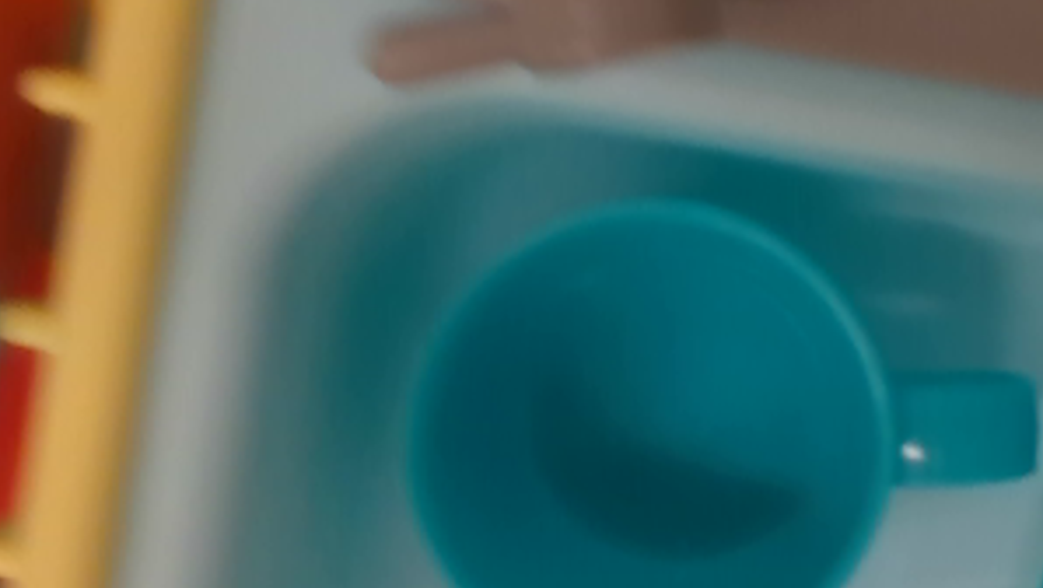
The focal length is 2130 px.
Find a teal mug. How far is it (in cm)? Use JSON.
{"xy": [659, 442], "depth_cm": 29.4}
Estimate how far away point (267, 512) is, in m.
0.25
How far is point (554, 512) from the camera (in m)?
0.29
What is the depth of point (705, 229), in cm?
25.2
